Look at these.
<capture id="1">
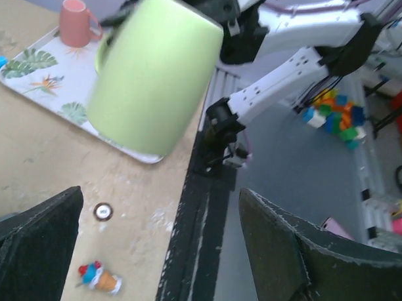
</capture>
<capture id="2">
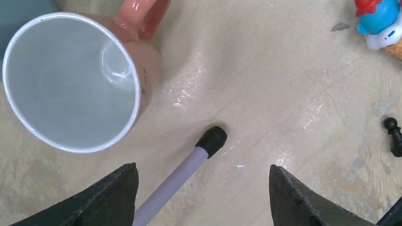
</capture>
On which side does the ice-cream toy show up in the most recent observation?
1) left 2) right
2
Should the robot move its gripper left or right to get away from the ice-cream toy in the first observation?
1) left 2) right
2
